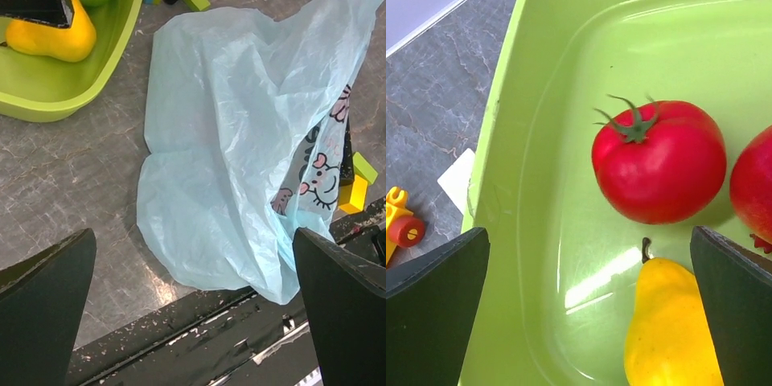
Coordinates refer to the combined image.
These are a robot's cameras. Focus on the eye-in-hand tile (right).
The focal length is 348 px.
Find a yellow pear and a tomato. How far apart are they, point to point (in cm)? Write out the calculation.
Yellow pear: at (671, 321), depth ≈ 17.8 cm
Tomato: at (660, 161), depth ≈ 18.7 cm
Offset across the image ≈ 8.4 cm
Depth offset = 18.7 - 17.8 = 0.9 cm
Distance = √(offset across the image² + depth offset²) = √(8.4² + 0.9²) = 8.4 cm
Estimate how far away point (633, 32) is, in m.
0.306
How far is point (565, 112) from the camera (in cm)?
28.8
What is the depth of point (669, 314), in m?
0.182
